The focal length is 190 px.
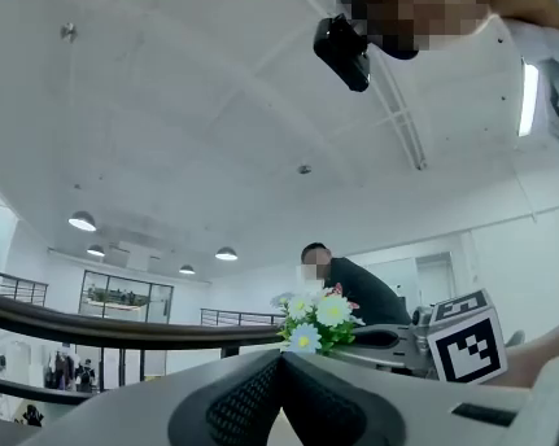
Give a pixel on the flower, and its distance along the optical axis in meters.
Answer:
(323,318), 0.187 meters

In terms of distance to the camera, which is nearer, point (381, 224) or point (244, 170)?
point (381, 224)

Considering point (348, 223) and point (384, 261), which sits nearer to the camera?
point (348, 223)

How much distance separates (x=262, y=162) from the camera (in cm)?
347.8

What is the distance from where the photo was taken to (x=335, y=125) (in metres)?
2.677

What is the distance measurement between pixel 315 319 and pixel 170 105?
3.249 metres

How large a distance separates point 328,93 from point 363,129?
0.769 m

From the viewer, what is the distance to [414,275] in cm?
400.1

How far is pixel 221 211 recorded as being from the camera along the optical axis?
16.096 ft

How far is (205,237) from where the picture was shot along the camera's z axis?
5871 millimetres

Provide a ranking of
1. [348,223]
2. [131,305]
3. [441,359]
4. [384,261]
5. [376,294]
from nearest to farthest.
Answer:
[441,359] < [376,294] < [348,223] < [384,261] < [131,305]

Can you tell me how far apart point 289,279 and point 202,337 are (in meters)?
3.913

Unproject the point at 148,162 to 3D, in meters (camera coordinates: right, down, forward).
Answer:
(-2.467, -1.203, 3.327)

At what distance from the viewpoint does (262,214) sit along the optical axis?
16.516 feet

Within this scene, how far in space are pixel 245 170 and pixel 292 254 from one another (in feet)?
6.625

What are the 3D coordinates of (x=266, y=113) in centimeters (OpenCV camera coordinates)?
(-18.2, -153.1, 259.9)

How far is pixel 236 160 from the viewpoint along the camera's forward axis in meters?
3.428

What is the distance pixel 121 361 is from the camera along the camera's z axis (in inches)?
178.92
